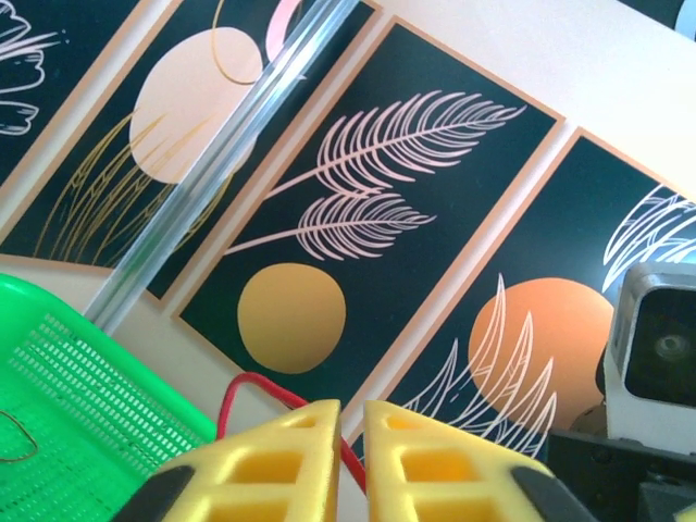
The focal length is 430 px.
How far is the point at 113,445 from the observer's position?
1.569 feet

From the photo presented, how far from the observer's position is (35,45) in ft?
1.282

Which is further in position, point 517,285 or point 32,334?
point 517,285

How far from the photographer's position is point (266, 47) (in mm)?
667

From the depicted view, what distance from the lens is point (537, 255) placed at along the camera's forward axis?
64.7 cm

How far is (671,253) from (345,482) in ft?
1.930

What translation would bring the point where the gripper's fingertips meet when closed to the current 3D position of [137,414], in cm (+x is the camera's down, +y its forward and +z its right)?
(13.8, 39.2, -23.9)

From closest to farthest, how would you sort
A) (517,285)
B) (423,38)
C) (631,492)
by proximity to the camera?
(631,492) < (517,285) < (423,38)

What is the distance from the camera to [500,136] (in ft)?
2.199

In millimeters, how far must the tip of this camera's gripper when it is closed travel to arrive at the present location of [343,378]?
595

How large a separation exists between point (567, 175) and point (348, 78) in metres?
0.380

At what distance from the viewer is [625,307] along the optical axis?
0.141m

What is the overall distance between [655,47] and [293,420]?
0.825 metres

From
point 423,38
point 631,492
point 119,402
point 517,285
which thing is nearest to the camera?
point 631,492

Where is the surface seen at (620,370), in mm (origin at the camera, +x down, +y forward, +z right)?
(36, 144, 93)

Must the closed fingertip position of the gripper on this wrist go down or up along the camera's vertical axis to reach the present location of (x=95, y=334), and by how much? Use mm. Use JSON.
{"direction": "down", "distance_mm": 49}

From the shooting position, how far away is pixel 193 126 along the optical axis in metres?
0.641

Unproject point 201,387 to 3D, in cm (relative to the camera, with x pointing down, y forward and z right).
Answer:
(20.2, 69.8, -23.5)

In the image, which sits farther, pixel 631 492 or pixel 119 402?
pixel 119 402

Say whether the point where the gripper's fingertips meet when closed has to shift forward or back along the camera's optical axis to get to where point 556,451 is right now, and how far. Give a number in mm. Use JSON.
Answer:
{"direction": "forward", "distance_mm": 57}

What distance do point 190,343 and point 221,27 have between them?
47.5 centimetres

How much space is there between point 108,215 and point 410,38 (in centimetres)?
54.7

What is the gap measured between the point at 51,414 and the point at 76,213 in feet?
0.814

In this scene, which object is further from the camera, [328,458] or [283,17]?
[283,17]

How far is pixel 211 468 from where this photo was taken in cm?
6.4

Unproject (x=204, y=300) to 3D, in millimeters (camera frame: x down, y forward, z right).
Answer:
(62, 714, -234)

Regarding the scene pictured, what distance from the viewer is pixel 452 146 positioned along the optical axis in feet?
2.231
